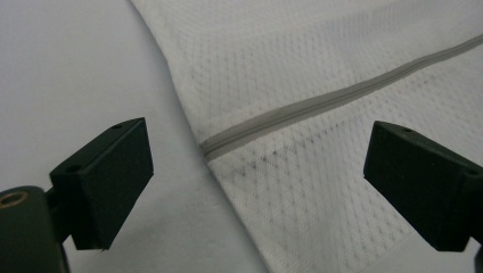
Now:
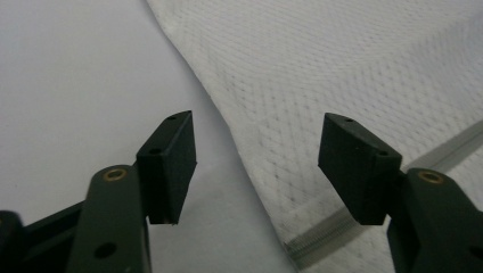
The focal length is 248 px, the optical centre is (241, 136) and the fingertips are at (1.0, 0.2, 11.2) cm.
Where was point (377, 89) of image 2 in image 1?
[294, 49]
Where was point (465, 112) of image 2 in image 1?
[356, 73]
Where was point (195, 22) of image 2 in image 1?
out of view
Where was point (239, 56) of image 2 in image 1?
[188, 17]
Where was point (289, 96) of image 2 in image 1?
[222, 46]
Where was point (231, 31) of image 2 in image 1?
out of view
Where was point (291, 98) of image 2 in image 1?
[223, 48]
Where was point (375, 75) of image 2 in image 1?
[294, 39]
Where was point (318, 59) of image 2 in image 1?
[253, 26]
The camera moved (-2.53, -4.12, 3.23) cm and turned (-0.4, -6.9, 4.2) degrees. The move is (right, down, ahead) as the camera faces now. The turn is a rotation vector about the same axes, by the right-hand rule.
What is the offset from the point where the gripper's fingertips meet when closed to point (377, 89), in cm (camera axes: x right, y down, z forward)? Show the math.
Same point in image 1: (294, 49)
Lens distortion: small
Without the rotation = (294, 49) rotated by (0.4, 6.9, -4.2) degrees = (319, 39)
Disparity in x = 319 - 377 = -58 px
Pixels from centre = 319 - 241 = 78 px
Depth = (focal length * move right - pixels from centre * move ahead) / disparity = (248 * (-2.53) - 78 * 3.23) / (-58) = (-627.44 - 251.94) / (-58) = -879.38 / (-58) = 15.2 cm
Right of the camera = (x - centre x) * depth / focal length = (377 - 241) * 15.2 / 248 = 8.3 cm
Down from the camera = (y - centre y) * depth / focal length = (89 - 136) * 15.2 / 248 = -2.9 cm
Offset = (right, down, depth) - fingertips = (8.3, -2.9, 15.2) - (1.0, 0.2, 11.2) = (7.3, -3.1, 4.0) cm
Is that point where the fingertips would close? no
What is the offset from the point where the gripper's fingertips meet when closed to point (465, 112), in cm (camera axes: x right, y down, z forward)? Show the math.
Same point in image 1: (356, 73)
Lens distortion: small
Without the rotation = (356, 73) rotated by (0.4, 6.9, -4.2) degrees = (389, 57)
Disparity in x = 389 - 465 = -76 px
Pixels from centre = 389 - 241 = 148 px
Depth = (focal length * move right - pixels from centre * move ahead) / disparity = (248 * (-2.53) - 148 * 3.23) / (-76) = (-627.44 - 478.04) / (-76) = -1105.48 / (-76) = 14.5 cm
Right of the camera = (x - centre x) * depth / focal length = (465 - 241) * 14.5 / 248 = 13.1 cm
Down from the camera = (y - centre y) * depth / focal length = (112 - 136) * 14.5 / 248 = -1.4 cm
Offset = (right, down, depth) - fingertips = (13.1, -1.4, 14.5) - (1.0, 0.2, 11.2) = (12.1, -1.6, 3.3) cm
Is that point where the fingertips would close? no
